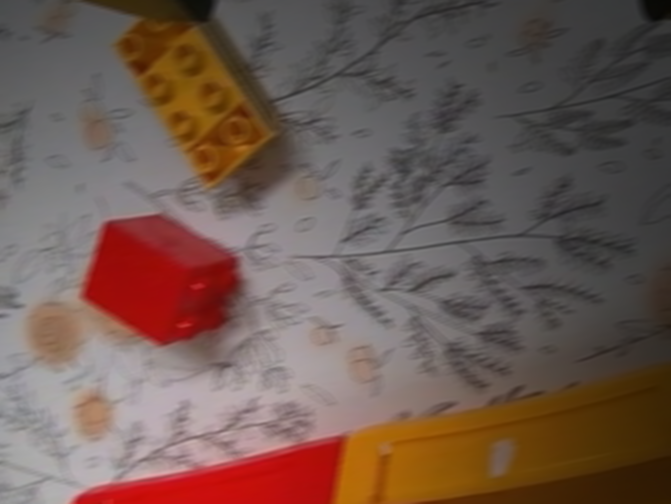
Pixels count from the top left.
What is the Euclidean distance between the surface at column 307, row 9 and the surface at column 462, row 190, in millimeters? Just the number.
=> 84
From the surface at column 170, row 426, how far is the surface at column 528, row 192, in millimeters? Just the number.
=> 176
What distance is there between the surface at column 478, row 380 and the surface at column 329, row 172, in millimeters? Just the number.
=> 91
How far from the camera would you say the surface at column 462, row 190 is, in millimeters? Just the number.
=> 265
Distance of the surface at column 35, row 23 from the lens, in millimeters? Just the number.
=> 332
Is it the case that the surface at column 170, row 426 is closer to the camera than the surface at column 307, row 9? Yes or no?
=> no
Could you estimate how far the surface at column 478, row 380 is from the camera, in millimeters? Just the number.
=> 271
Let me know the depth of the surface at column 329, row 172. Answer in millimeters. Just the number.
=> 285
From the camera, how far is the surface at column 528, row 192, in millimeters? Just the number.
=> 255
